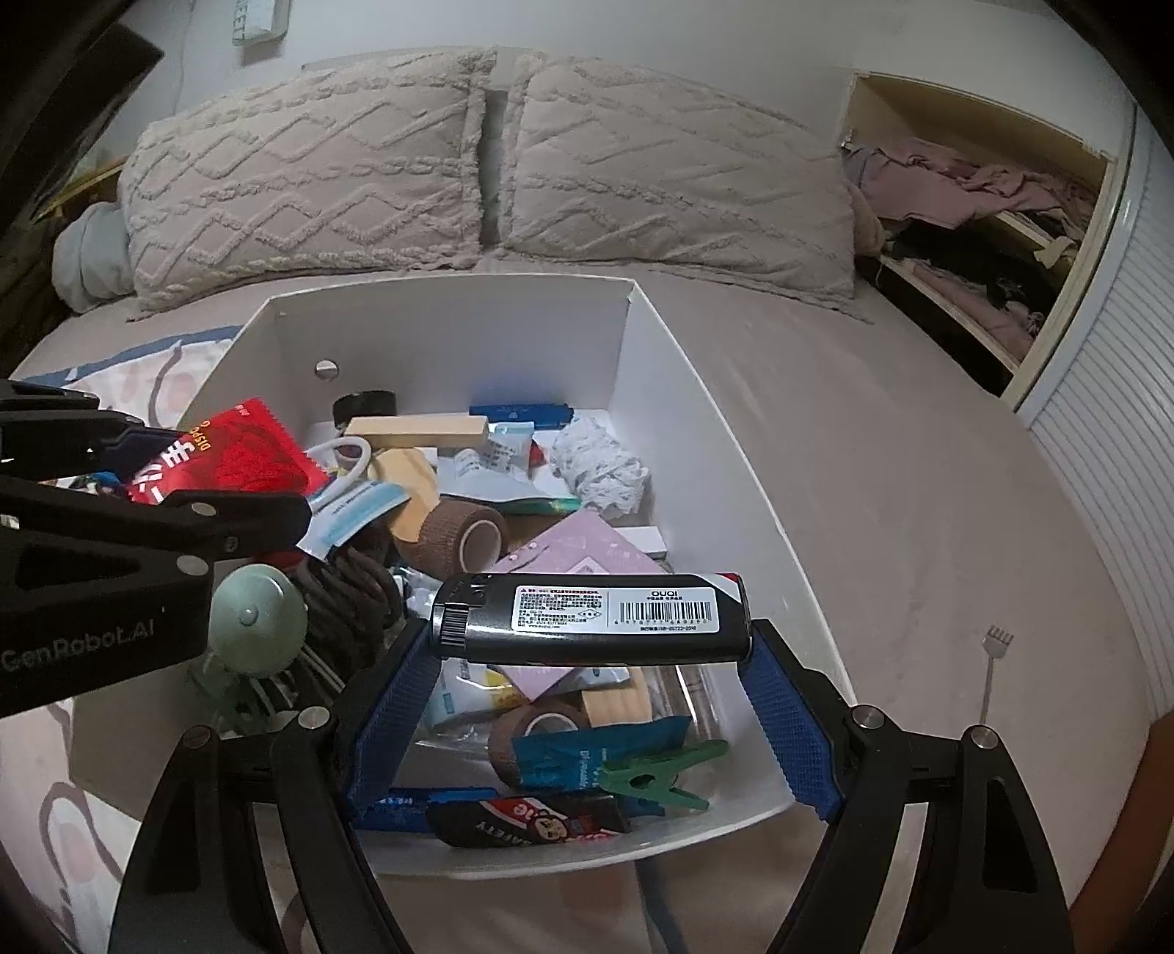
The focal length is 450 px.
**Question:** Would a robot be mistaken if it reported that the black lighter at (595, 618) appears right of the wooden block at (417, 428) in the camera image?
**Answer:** No

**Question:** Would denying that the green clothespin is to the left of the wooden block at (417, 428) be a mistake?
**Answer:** No

